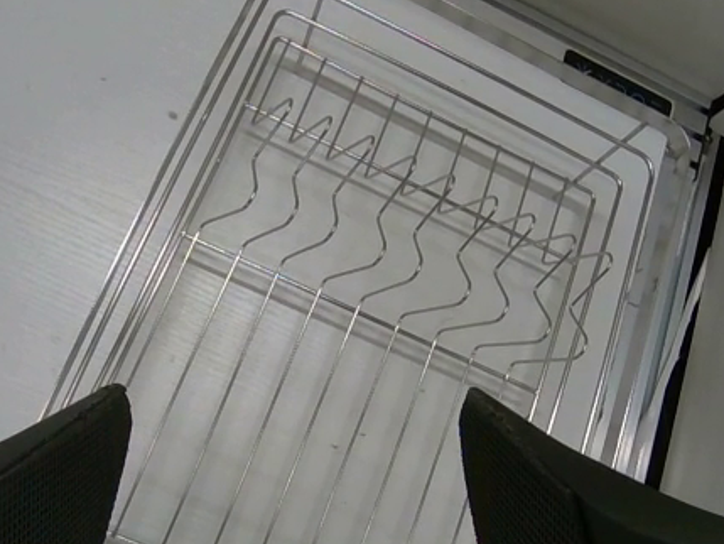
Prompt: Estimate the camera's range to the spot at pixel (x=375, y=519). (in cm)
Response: Looks like 45 cm.

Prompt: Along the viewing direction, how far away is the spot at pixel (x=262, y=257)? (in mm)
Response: Maybe 475 mm.

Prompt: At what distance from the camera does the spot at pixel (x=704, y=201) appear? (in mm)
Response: Looks like 647 mm.

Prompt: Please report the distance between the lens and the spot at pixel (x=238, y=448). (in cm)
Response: 44 cm.

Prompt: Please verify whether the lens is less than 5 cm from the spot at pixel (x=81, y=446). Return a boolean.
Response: False

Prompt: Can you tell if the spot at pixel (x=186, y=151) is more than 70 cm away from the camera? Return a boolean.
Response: False

